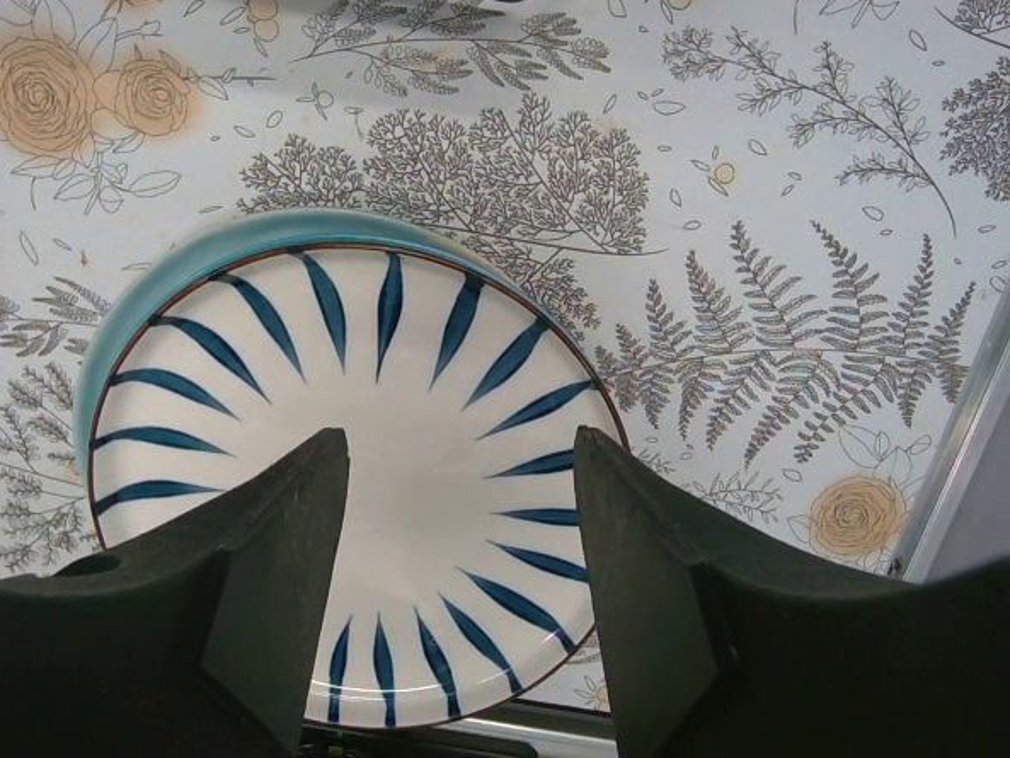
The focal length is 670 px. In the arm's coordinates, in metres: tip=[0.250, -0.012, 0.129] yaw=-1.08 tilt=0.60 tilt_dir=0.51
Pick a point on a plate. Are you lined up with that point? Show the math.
Plate: at (390, 339)
Where the gripper would land if lowered vertically: (467, 342)
Offset right in the image ~ -0.027 m
Offset up in the image ~ 0.001 m
Image right, in the arm's axes = (cos(yaw), sin(yaw)) = (cos(-1.08), sin(-1.08)) = (0.471, -0.882)
Image up, in the arm's axes = (-sin(yaw), cos(yaw)) = (0.882, 0.471)
Move = offset right * image right + offset up * image up = -0.027 * (0.471, -0.882) + 0.001 * (0.882, 0.471) = (-0.012, 0.024) m
Goal = tip + move = (0.250, -0.012) + (-0.012, 0.024) = (0.238, 0.012) m
Distance to move = sqrt((-0.012)**2 + 0.024**2) = 0.027 m
Lined up (within 0.02 m)? 0.027 >= 0.02, so no
